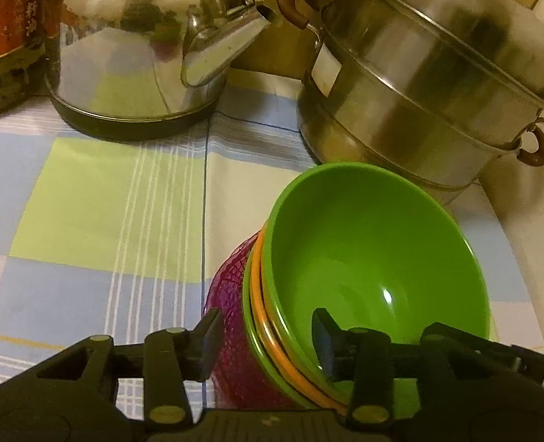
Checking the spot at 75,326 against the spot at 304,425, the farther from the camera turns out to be the spot at 75,326.
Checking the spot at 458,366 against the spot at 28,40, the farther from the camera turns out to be the spot at 28,40.
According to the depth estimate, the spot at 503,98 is 259 millimeters from the camera.
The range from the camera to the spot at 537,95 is 253 millimeters.
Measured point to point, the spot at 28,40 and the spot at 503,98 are 499 millimeters apart.
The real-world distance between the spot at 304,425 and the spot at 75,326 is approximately 240 millimeters.
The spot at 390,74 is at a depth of 285 millimeters.
